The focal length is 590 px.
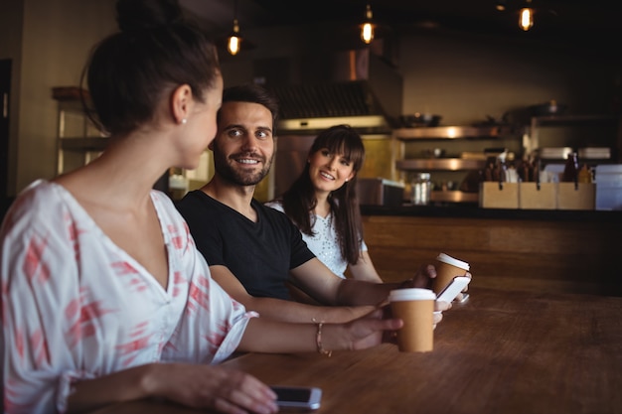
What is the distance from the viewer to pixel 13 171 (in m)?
6.07

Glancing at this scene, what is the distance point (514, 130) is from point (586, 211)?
344 centimetres

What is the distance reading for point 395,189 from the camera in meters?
5.94

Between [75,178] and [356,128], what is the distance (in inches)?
246

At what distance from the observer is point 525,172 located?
407 centimetres

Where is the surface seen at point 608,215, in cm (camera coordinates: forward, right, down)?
(339, 172, 5)

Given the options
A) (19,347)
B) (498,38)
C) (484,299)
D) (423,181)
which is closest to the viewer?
(19,347)

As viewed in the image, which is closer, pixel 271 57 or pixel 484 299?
pixel 484 299

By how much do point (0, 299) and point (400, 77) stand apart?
7.33m

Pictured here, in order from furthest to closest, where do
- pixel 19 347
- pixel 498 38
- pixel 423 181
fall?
1. pixel 498 38
2. pixel 423 181
3. pixel 19 347

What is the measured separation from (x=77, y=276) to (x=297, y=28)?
754 cm

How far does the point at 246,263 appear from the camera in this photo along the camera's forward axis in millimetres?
1868

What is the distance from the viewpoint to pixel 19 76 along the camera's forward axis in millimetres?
6121

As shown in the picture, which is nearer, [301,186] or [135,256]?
[135,256]

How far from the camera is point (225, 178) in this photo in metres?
2.02

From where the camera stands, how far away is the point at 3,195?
238 inches

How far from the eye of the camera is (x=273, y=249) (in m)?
1.98

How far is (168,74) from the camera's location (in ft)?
3.57

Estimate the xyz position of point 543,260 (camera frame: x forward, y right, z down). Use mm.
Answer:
(3547, 1403, 324)

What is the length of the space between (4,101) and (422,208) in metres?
4.72

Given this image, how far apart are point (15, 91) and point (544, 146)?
598 cm

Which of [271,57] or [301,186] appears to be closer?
[301,186]

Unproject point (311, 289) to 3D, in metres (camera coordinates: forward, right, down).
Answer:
(2.16, 0.00, 0.30)
